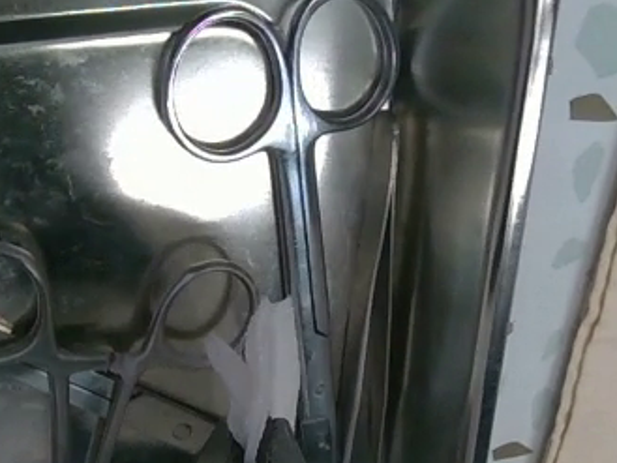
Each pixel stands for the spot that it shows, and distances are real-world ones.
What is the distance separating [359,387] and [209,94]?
0.093 meters

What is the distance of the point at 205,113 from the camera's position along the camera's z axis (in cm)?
15.8

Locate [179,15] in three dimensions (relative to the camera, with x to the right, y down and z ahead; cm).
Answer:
(-2.6, -4.2, 14.8)

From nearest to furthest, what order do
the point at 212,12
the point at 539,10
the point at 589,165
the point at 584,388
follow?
the point at 539,10, the point at 212,12, the point at 589,165, the point at 584,388

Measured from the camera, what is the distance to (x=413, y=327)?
194 mm

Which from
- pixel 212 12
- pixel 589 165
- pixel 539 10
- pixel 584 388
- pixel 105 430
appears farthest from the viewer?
pixel 584 388

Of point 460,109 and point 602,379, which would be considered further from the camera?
point 602,379

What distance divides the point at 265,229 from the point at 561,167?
88 millimetres

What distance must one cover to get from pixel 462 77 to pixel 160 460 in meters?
0.120

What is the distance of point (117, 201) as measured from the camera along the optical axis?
0.517ft

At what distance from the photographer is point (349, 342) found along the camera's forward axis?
196 mm

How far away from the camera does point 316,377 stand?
0.196 meters

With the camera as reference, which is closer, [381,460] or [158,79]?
[158,79]

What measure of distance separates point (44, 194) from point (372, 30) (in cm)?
7.8

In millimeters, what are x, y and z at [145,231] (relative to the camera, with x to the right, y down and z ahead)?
(-36, 0, 163)

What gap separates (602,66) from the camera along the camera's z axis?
196 mm

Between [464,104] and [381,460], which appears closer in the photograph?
[464,104]

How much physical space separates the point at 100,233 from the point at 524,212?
8.9 centimetres

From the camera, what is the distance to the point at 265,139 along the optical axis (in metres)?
0.163

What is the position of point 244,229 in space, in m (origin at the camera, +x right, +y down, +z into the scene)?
(-0.015, 0.000, 0.172)

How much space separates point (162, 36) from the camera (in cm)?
14.8

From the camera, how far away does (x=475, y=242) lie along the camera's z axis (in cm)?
15.5
